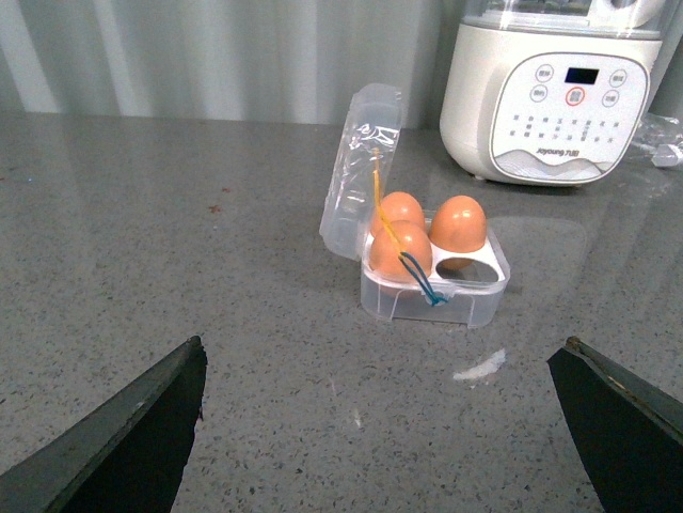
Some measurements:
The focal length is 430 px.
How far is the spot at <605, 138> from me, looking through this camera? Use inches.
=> 17.3 in
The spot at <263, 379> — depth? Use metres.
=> 0.238 m
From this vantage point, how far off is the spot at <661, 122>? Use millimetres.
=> 602 mm
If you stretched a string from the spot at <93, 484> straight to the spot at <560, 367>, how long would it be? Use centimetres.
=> 9.5 cm
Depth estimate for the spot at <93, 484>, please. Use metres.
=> 0.062 m
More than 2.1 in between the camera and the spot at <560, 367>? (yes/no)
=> yes
